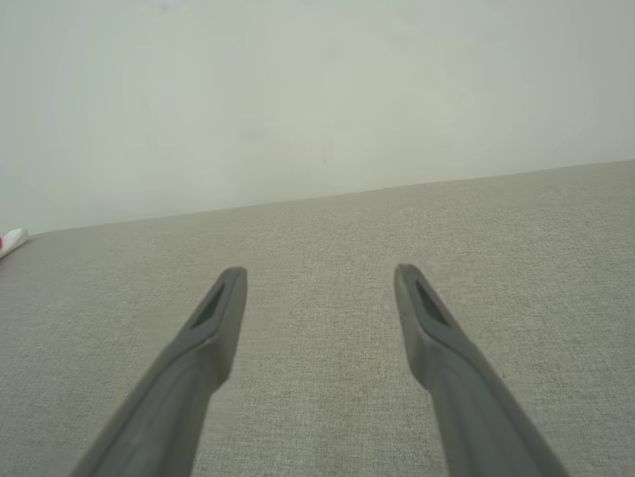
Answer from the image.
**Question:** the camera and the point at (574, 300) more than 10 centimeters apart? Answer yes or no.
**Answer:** yes

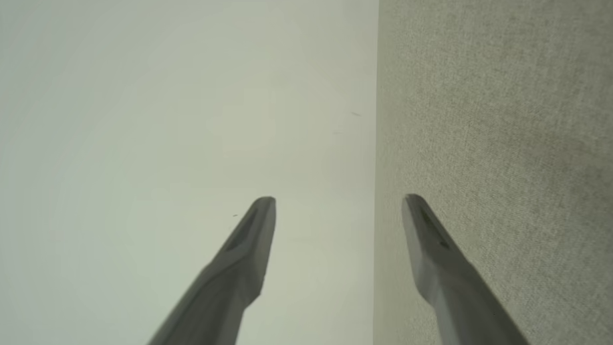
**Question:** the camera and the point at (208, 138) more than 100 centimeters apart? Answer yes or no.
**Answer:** no

